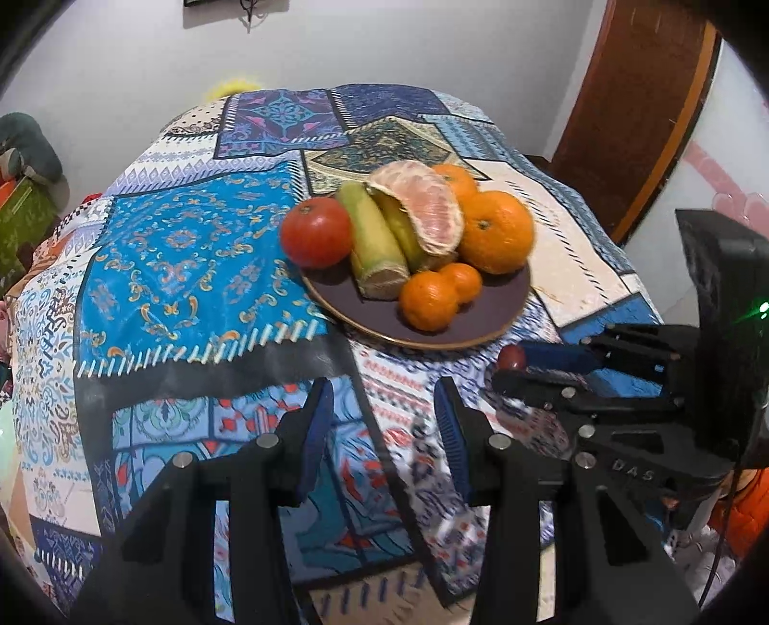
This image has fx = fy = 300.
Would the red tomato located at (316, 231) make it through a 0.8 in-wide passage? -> no
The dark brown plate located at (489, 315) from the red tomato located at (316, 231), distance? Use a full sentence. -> Measured in 3D, the distance from the dark brown plate located at (489, 315) to the red tomato located at (316, 231) is 5.3 in.
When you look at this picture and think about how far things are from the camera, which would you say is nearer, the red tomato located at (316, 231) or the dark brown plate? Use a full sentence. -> In the comparison between the red tomato located at (316, 231) and the dark brown plate, the closer to the camera is the red tomato.
